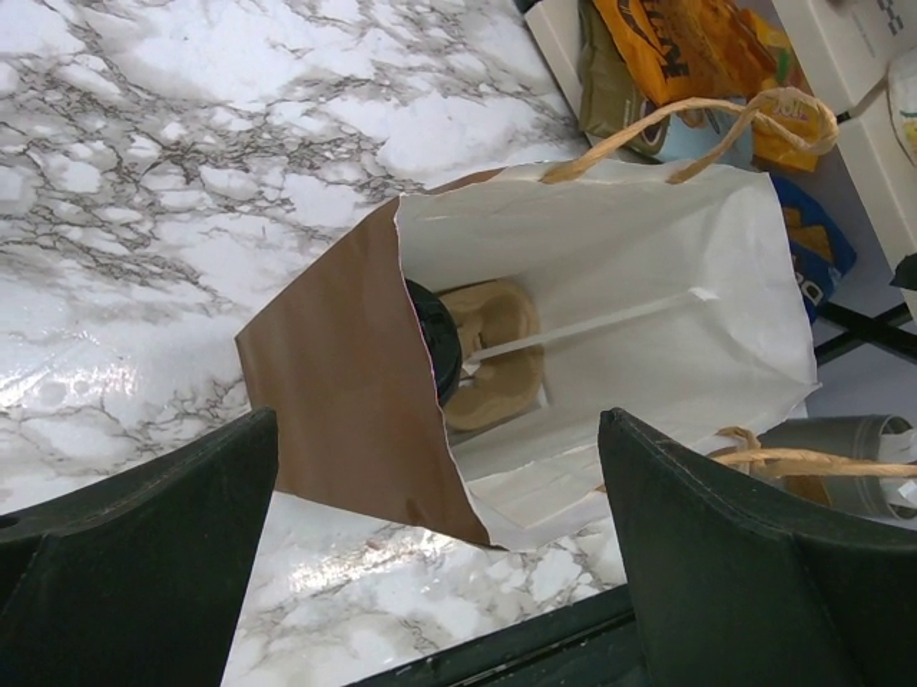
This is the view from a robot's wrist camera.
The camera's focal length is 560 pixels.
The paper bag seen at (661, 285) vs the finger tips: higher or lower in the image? Higher.
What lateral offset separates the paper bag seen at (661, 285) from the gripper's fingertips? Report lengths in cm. 12.8 cm right.
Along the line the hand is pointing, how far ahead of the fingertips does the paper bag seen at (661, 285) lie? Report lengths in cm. 16.8 cm.
